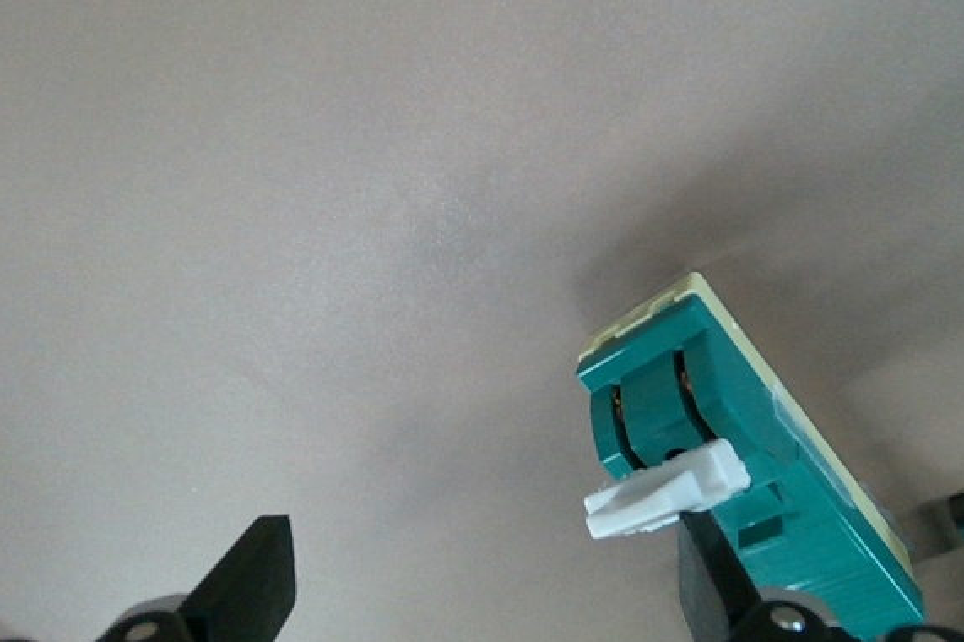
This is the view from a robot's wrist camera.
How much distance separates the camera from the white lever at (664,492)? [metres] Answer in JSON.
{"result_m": 0.154}
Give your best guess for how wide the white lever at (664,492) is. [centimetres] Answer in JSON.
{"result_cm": 1.3}
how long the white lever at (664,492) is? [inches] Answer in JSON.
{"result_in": 1.6}
